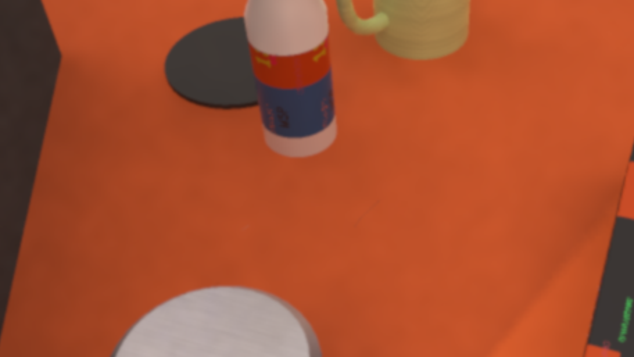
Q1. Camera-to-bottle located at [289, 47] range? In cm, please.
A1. 46.4 centimeters or so.

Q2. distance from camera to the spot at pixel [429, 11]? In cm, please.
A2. The camera is 55.4 centimeters from the spot at pixel [429, 11].

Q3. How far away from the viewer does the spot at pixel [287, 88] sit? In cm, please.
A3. The spot at pixel [287, 88] sits about 48.2 centimeters away.

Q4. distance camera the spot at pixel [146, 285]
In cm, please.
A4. It's roughly 45.3 centimeters from the lens.

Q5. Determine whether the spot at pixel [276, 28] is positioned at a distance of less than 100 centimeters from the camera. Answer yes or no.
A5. Yes

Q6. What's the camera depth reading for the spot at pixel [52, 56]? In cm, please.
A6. 58.9 centimeters, roughly.

